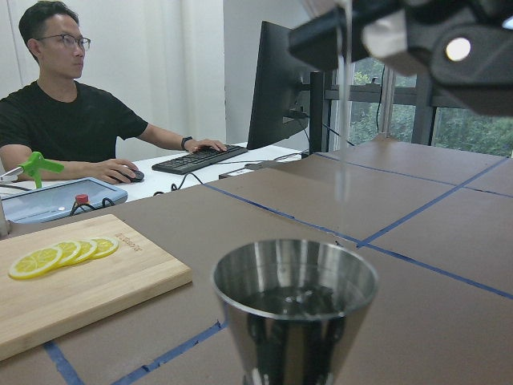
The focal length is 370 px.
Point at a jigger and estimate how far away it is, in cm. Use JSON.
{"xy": [296, 297], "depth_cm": 16.3}
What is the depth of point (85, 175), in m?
1.183
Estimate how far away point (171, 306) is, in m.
0.399
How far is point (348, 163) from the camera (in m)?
1.016
